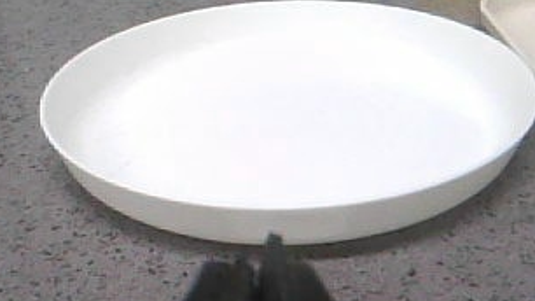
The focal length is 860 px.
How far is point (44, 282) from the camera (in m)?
0.255
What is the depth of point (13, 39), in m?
0.454
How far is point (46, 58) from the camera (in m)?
0.427
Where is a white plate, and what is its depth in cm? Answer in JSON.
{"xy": [292, 114], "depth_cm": 35.2}
